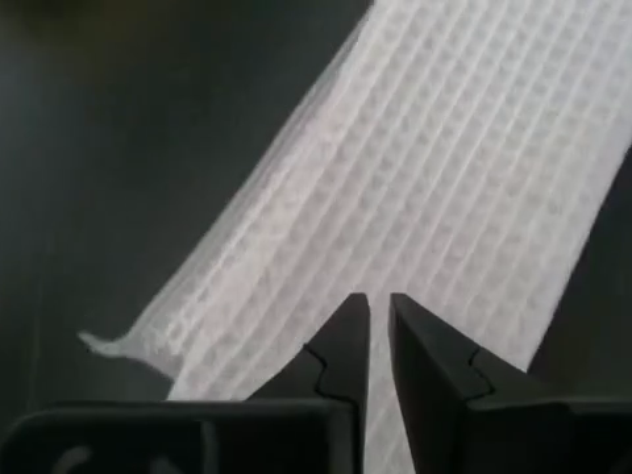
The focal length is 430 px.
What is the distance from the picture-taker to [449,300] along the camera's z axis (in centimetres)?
13.5

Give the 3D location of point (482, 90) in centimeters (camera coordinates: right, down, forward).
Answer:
(5.8, -5.1, 14.5)

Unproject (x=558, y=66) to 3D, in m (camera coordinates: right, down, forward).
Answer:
(0.086, -0.060, 0.145)

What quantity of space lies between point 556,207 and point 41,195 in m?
0.180

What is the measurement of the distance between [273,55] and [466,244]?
9.8 centimetres

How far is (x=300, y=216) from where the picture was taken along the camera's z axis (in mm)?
145

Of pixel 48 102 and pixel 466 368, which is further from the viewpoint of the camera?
pixel 48 102

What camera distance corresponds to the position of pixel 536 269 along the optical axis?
135mm

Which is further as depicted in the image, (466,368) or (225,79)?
(225,79)

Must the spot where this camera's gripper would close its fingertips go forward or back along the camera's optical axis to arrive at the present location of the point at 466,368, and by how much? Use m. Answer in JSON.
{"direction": "back", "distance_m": 0.043}

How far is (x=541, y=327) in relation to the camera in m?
0.132

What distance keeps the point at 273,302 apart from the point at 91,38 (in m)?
0.124

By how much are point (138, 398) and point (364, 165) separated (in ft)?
0.353

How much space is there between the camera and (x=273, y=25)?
16.1 centimetres

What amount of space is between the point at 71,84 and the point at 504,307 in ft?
0.574

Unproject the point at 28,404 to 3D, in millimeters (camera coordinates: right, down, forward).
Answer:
(-96, 56, 146)

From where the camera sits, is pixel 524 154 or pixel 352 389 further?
pixel 524 154

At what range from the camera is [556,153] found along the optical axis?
0.459 feet

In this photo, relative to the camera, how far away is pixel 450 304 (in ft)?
0.441

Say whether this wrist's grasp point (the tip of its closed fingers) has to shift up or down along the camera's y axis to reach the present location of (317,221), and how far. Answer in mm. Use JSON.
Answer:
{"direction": "up", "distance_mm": 25}

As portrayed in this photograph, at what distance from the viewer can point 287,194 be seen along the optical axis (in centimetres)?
14.8

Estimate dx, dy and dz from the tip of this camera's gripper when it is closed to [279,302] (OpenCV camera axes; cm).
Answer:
(-2.8, 0.1, 3.3)

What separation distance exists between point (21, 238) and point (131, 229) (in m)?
0.040

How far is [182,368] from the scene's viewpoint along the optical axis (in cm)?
14.2

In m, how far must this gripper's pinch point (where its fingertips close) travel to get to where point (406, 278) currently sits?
0.032
